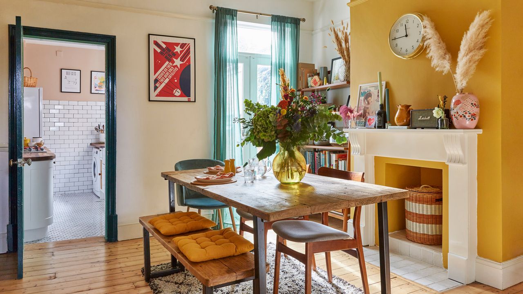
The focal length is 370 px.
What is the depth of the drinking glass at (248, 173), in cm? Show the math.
Opposite edges: (248, 165), (248, 182)
Physical span ≈ 12.0 cm
Span in the image = 182 − 165 = 17 px
Distance from the camera = focal length × physical span ÷ span in the image = 370 × 12.0 ÷ 17 = 261.2 cm
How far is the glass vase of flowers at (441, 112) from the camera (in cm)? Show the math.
Opposite edges: (439, 95), (441, 129)
Physical span ≈ 26.2 cm
Span in the image = √((441 − 439)² + (129 − 95)²) = 34 px
Distance from the camera = focal length × physical span ÷ span in the image = 370 × 26.2 ÷ 34 = 285.1 cm
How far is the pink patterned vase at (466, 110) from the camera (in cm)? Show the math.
Opposite edges: (464, 92), (464, 129)
Physical span ≈ 27.0 cm
Span in the image = 129 − 92 = 37 px
Distance from the camera = focal length × physical span ÷ span in the image = 370 × 27.0 ÷ 37 = 270.0 cm
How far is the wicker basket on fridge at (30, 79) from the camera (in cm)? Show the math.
Opposite edges: (27, 67), (27, 87)
Physical span ≈ 29.8 cm
Span in the image = 87 − 67 = 20 px
Distance from the camera = focal length × physical span ÷ span in the image = 370 × 29.8 ÷ 20 = 551.3 cm
